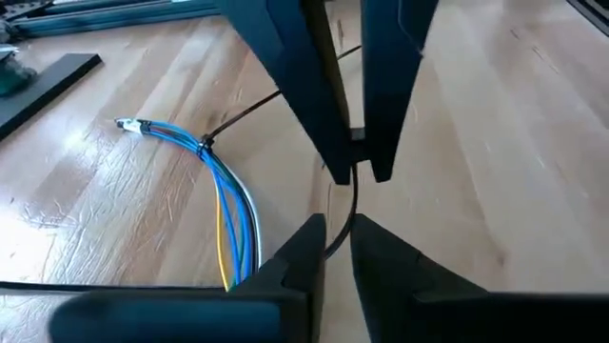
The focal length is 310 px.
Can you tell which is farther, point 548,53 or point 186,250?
point 548,53

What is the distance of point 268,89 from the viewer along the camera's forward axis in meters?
0.280

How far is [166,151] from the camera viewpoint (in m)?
0.243

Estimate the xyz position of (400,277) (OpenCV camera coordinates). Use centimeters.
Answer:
(1.9, 2.1, 6.3)

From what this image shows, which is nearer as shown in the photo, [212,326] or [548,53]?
[212,326]

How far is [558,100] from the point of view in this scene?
21.6 cm

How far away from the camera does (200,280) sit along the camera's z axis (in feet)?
0.554

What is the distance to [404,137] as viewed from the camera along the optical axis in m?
0.215

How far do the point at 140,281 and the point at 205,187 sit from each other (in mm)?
69

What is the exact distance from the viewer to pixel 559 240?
0.155 meters

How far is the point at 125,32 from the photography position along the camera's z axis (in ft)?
1.383

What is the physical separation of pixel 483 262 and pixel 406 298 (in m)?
0.120

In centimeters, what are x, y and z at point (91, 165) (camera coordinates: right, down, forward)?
(-17.2, -0.7, 24.5)

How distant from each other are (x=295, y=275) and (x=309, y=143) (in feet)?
0.553

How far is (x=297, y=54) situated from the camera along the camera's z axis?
6.3 cm

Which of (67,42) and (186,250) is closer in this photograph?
(186,250)

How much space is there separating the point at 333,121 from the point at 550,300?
5.2 cm
